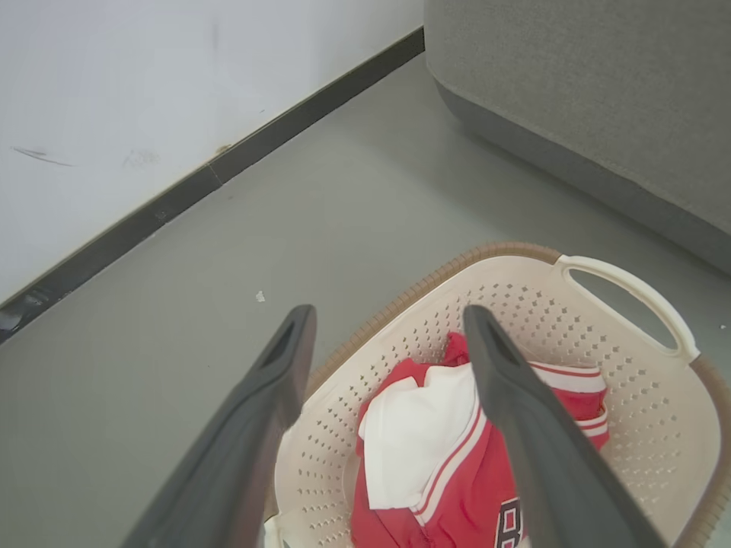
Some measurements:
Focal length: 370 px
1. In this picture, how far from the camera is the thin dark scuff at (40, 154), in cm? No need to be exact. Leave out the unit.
46
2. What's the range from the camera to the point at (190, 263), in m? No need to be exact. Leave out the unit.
0.59
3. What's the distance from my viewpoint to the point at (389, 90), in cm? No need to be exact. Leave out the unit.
75
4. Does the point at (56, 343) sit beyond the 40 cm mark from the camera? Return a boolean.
true
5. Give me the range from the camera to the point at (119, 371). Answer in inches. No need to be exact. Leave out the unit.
20
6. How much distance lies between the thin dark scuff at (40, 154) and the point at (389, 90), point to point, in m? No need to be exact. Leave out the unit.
0.58
